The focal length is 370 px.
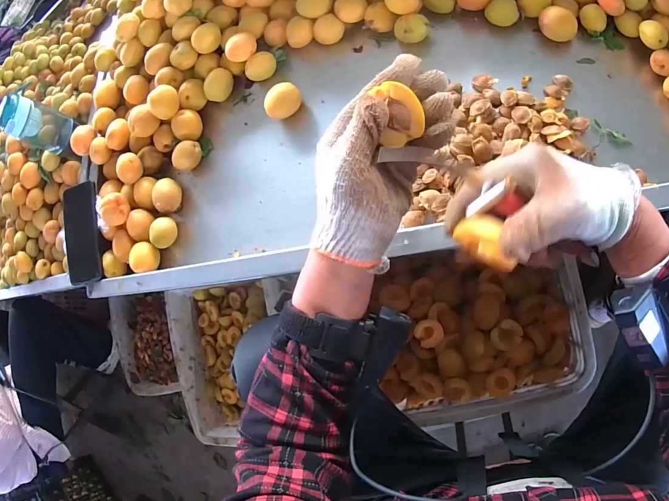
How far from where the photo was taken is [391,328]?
304mm

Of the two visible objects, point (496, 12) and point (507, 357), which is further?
point (507, 357)

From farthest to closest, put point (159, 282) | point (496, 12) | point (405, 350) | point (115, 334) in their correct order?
point (115, 334)
point (405, 350)
point (159, 282)
point (496, 12)

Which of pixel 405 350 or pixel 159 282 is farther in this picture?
pixel 405 350

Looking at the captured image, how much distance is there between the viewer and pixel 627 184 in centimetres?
19.1

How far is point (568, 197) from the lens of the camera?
0.620 ft

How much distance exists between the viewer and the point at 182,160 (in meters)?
0.506

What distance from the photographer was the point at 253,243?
1.551 ft

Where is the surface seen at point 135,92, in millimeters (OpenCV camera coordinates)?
(-347, -251, 519)

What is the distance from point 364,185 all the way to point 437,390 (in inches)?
15.83

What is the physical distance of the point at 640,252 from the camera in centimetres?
19.6

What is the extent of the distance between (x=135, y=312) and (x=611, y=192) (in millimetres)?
1183

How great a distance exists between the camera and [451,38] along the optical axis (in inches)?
16.61

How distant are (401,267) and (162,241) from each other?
423mm

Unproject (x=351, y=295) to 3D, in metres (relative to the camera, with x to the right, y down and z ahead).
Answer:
(0.013, 0.035, 0.293)

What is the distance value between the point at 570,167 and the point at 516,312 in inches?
14.14

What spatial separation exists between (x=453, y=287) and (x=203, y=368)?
0.699m

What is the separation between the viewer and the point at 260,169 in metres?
0.484

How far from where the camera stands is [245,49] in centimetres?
45.2

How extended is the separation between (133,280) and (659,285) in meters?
0.598

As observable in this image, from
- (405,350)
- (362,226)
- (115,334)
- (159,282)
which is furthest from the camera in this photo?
(115,334)

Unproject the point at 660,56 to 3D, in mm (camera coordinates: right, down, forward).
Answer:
(396, -243, 280)
